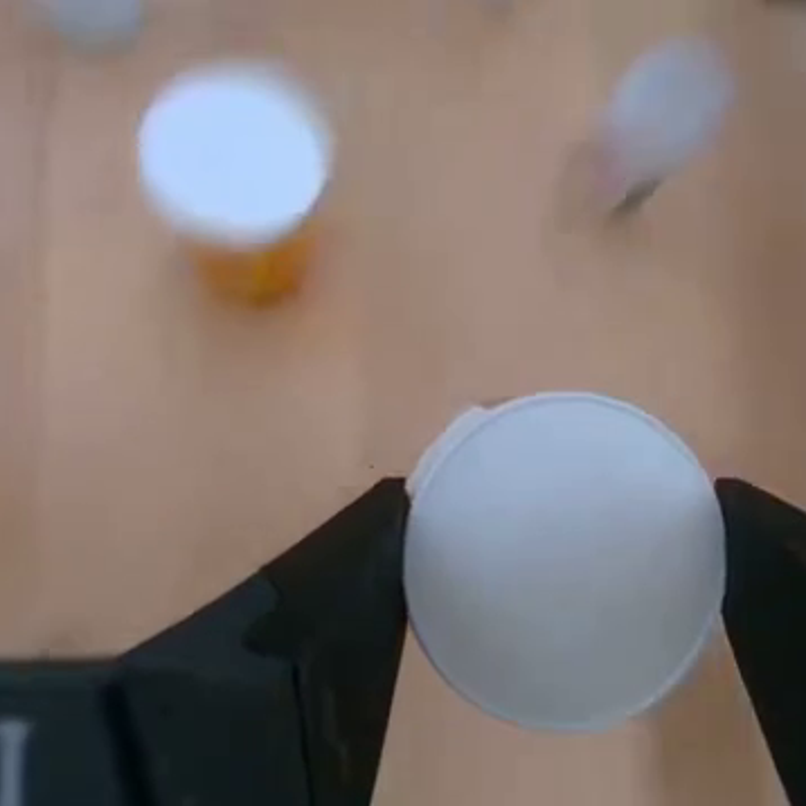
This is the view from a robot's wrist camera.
1. For the white cap @ [563, 563], is its width over 8.5 cm? Answer in JSON.
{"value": false}
